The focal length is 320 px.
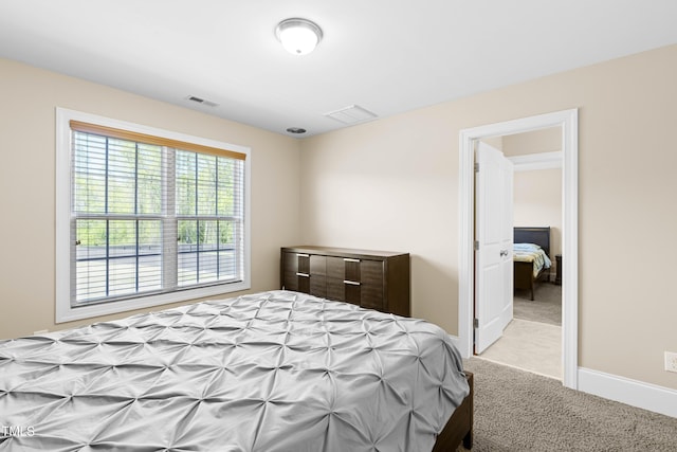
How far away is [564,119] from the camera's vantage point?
2.56 meters

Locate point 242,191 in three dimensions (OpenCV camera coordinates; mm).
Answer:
(-1177, -429, 3992)

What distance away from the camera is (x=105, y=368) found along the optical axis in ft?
4.40

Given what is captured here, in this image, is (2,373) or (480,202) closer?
(2,373)

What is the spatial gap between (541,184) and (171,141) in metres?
7.20

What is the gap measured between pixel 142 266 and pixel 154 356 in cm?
206

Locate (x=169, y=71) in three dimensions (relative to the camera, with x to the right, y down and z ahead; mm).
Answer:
(-1352, -1237, 2602)

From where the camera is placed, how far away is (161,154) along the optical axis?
330 centimetres

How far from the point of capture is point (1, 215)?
241 centimetres

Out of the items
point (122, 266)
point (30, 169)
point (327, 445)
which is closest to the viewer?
point (327, 445)

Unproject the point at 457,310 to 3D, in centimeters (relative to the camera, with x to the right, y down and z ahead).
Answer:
(118, 84, 321)

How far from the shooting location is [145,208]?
3.20 m

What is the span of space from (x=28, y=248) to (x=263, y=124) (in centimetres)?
252

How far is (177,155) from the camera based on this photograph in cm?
343

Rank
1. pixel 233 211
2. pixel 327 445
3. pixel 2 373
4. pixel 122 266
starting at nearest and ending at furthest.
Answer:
pixel 327 445
pixel 2 373
pixel 122 266
pixel 233 211

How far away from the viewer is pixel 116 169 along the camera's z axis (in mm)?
3004

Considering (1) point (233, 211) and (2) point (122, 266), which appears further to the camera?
(1) point (233, 211)

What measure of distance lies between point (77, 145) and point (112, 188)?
432mm

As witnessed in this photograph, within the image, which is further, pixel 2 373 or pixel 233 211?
pixel 233 211

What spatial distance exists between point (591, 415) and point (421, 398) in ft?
5.32

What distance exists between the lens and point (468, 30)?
204cm

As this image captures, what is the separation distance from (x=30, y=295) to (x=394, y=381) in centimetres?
288

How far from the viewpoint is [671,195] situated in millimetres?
2197
